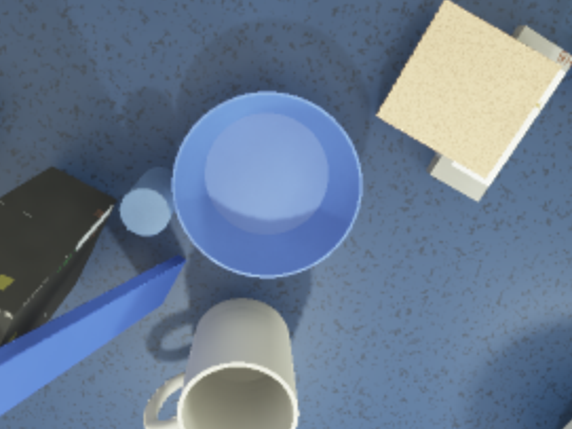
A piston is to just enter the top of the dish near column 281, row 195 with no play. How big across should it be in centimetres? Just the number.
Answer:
12.1
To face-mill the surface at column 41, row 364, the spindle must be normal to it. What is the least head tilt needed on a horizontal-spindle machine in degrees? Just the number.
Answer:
17
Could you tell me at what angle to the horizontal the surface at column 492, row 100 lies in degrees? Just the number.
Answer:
13
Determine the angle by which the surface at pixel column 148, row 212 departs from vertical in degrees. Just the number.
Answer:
90
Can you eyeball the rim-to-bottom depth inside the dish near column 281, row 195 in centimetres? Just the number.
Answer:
4.1
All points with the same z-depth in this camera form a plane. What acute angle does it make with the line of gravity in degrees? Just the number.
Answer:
73
